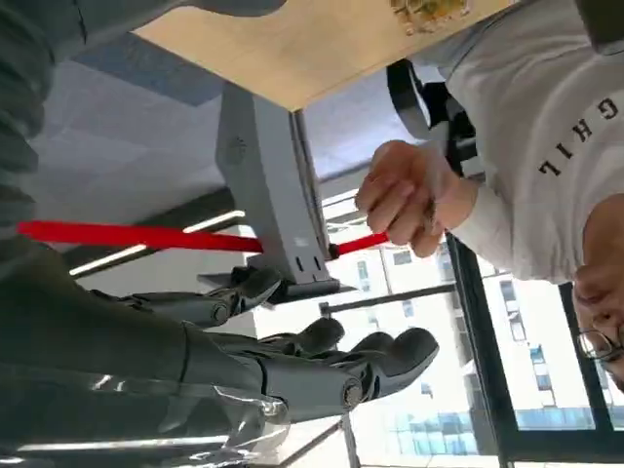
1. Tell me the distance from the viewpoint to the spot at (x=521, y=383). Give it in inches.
118.8 in from the camera.
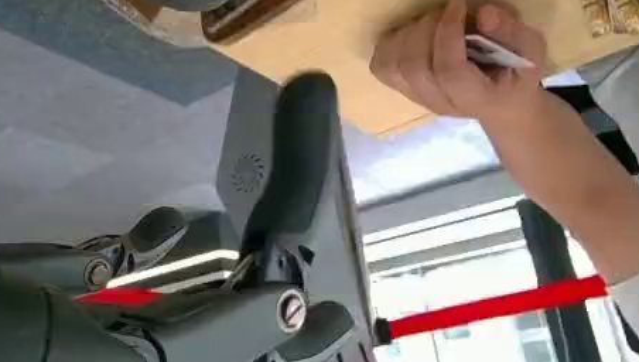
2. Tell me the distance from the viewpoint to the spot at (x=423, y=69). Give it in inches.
16.8 in from the camera.
